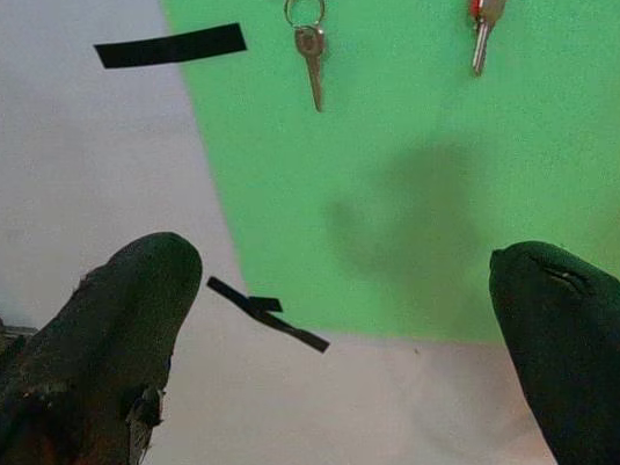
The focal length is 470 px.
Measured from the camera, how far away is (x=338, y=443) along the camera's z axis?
51.6 centimetres

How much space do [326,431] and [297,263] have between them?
0.232 metres

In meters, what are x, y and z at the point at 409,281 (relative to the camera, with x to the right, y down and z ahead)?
(0.076, 0.037, 0.360)

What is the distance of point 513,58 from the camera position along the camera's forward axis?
0.255 m

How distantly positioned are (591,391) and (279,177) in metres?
0.279

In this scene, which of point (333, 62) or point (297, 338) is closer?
point (333, 62)

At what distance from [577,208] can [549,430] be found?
0.259 metres

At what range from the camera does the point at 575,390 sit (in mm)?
71

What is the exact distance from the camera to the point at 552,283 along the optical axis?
8.0 centimetres

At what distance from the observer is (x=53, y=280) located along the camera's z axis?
1.551ft

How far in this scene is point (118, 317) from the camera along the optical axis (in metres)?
0.070

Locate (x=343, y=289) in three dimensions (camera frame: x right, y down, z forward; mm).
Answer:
(27, 46, 381)

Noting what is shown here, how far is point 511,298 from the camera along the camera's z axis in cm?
9.2

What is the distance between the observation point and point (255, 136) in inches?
12.54

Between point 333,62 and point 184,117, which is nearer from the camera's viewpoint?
point 333,62

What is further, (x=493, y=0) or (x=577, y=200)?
(x=577, y=200)

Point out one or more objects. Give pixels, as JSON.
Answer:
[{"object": "ring", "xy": [322, 8]}]

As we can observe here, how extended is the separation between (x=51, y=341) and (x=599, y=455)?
0.078m
